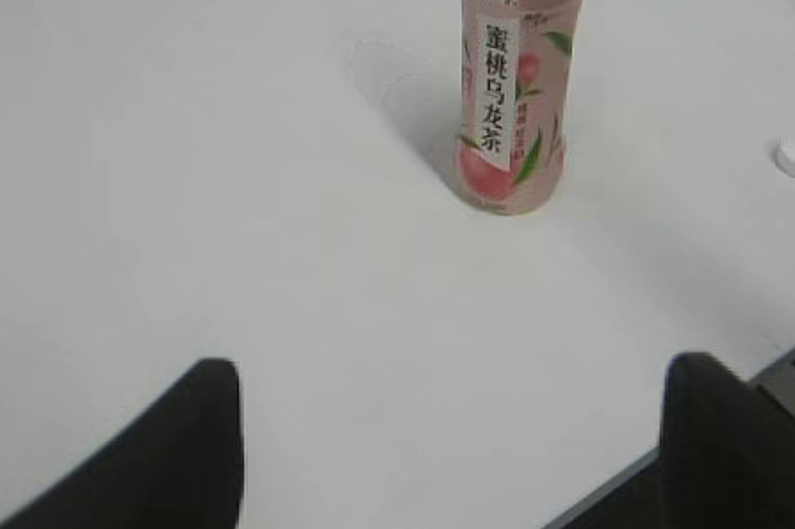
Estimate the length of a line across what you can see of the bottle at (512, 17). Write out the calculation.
Physical size ≈ 5.3 cm
Edges: (463, 17), (575, 18)
Size in pixels = √((575 - 463)² + (18 - 17)²) = 112 px
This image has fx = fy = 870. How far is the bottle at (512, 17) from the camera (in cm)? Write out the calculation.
Distance from the camera = focal length × physical size / size in pixels = 870 × 5.3 / 112 = 41.2 cm
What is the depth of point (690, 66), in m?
0.59
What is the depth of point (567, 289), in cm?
45.7
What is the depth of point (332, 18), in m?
0.63
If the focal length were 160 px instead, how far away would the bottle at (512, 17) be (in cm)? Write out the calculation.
Distance from the camera = focal length × physical size / size in pixels = 160 × 5.3 / 112 = 7.6 cm
